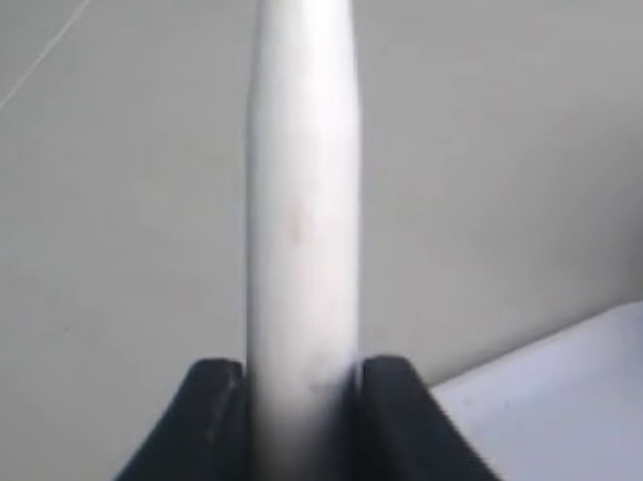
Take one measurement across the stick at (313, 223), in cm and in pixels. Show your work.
Real span: about 1.3 cm
Edge pixels: (247, 223), (360, 223)
Span in pixels = 360 - 247 = 113 px
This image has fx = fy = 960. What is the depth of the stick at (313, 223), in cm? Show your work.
Distance = focal length * real span / span in pixels = 960 * 1.3 / 113 = 11.0 cm
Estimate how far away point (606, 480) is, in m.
0.404
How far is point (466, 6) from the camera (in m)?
0.643
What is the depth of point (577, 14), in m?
0.589
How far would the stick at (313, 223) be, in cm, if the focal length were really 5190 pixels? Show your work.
Distance = focal length * real span / span in pixels = 5190 * 1.3 / 113 = 59.7 cm
